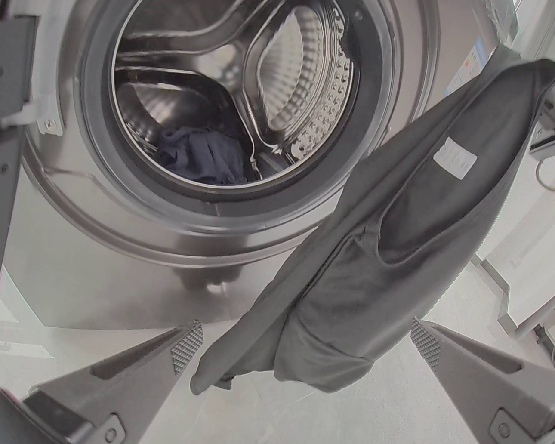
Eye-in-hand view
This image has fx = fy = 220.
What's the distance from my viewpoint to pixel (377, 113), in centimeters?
23.8 cm
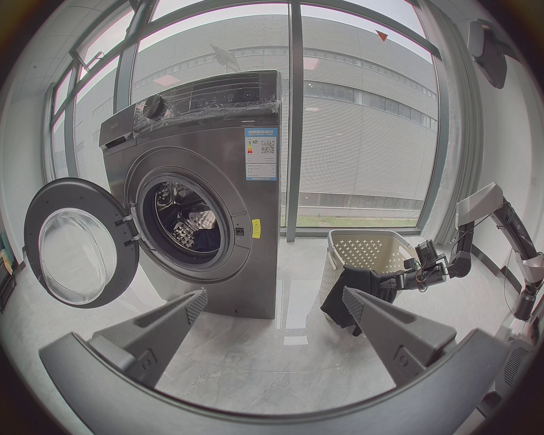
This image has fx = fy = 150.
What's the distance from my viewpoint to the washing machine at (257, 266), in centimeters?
42.0 cm
